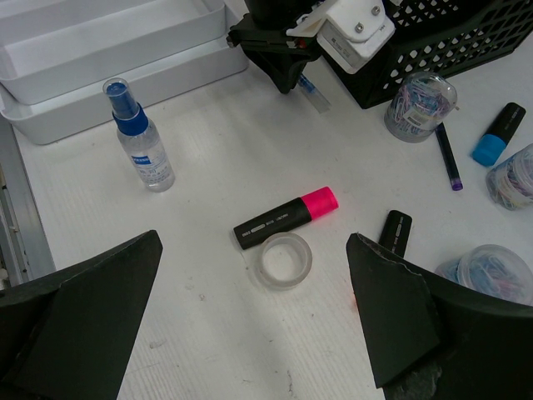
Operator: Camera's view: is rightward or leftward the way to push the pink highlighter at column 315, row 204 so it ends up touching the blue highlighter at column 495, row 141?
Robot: rightward
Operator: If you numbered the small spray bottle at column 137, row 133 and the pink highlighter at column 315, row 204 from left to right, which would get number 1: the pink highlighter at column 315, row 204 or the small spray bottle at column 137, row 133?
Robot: the small spray bottle
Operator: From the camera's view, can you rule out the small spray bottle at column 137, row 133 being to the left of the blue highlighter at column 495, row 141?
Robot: no
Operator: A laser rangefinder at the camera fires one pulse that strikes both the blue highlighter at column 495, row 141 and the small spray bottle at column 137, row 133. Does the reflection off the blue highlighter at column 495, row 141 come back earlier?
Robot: no
